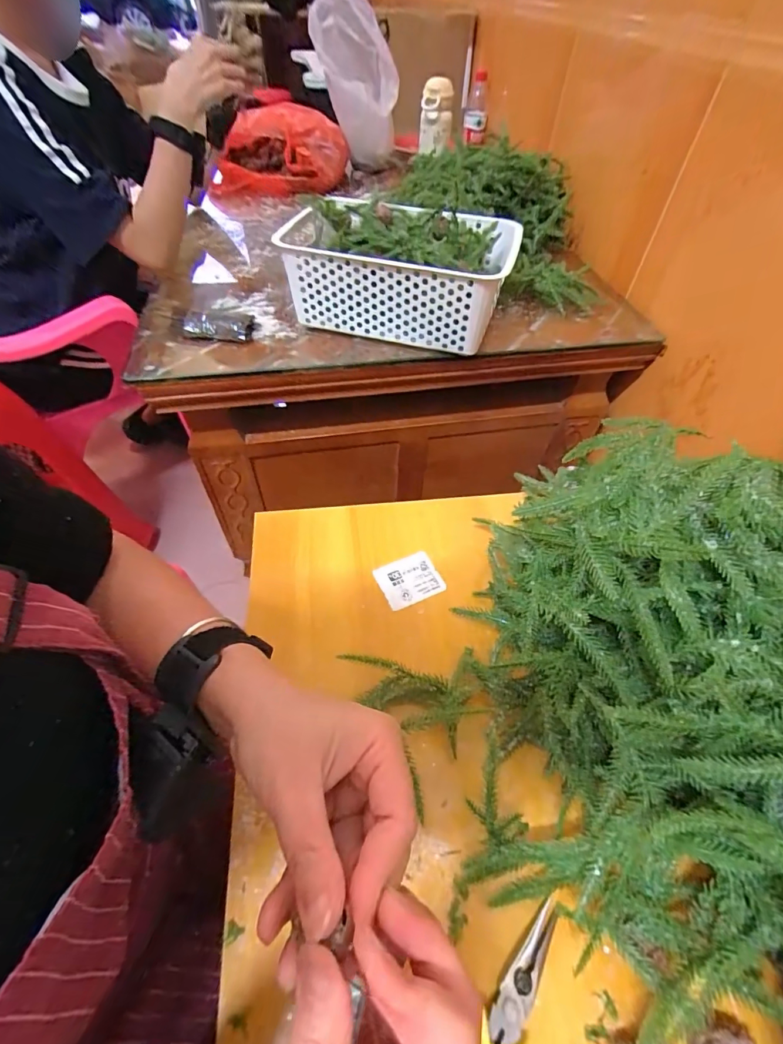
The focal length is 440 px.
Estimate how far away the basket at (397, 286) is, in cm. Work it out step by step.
Opposite edges: (271, 240), (513, 269)
True span ≈ 35.1 cm
Span in the image = √((513 - 271)² + (269 - 240)²) = 244 px
Depth = focal length × true span / span in the image = 440 × 35.1 / 244 = 63.3 cm
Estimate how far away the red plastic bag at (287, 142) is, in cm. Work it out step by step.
Opposite edges: (218, 160), (349, 161)
True span ≈ 31.8 cm
Span in the image = √((349 - 218)² + (161 - 160)²) = 131 px
Depth = focal length × true span / span in the image = 440 × 31.8 / 131 = 106.8 cm
